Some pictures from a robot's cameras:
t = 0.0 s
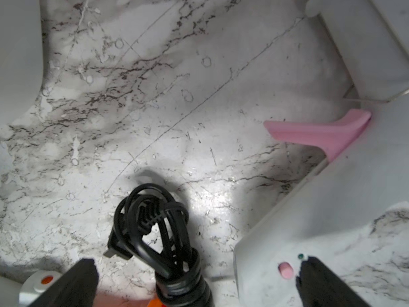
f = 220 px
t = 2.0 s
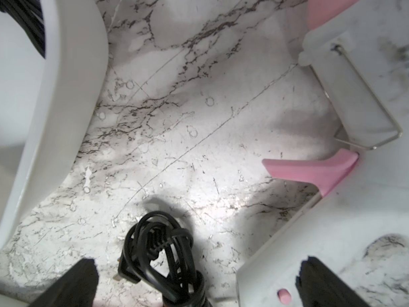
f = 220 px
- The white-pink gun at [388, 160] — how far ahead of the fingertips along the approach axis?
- 3.0 cm
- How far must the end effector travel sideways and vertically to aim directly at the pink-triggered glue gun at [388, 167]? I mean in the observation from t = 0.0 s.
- 8.5 cm to the right / 3.5 cm up
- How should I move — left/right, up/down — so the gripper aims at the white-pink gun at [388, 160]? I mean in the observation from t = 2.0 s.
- 8.9 cm to the right / 3.5 cm up
